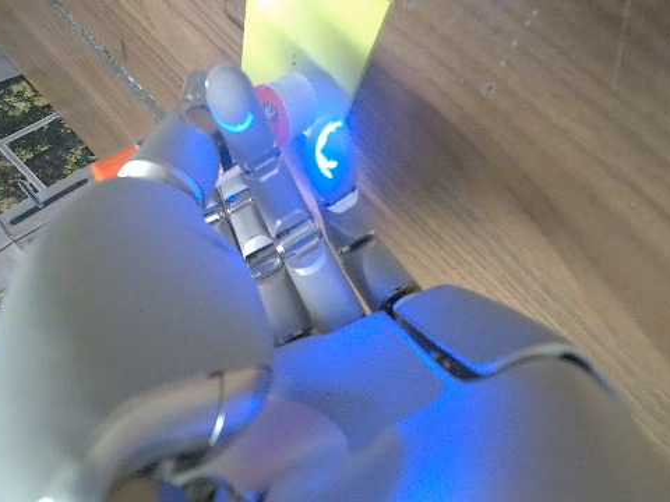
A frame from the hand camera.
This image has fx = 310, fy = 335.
The glue stick at pixel (279, 103): more than 30 centimeters from the lens or not?
(A) No
(B) Yes
(A) No
Assess if the sticky note at pixel (317, 31) is at a larger distance from the camera than pixel (16, 128).
(A) Yes
(B) No
(B) No
Which has the larger depth value, pixel (374, 276) or pixel (571, 332)?
(A) pixel (374, 276)
(B) pixel (571, 332)
(B) pixel (571, 332)
Which is farther out, pixel (267, 94) or pixel (52, 162)?
(A) pixel (267, 94)
(B) pixel (52, 162)
(B) pixel (52, 162)
Distance of the sticky note at pixel (317, 31) relative to the glue stick at pixel (279, 103)?
(A) 14.4 centimeters
(B) 4.6 centimeters
(C) 8.1 centimeters
(B) 4.6 centimeters
does pixel (342, 296) sit closer to the lens than pixel (570, 225) does
(A) No
(B) Yes
(B) Yes
Please determine how far apart pixel (267, 94) and pixel (571, 332) are.
(A) 18.4 centimeters
(B) 10.5 centimeters
(A) 18.4 centimeters
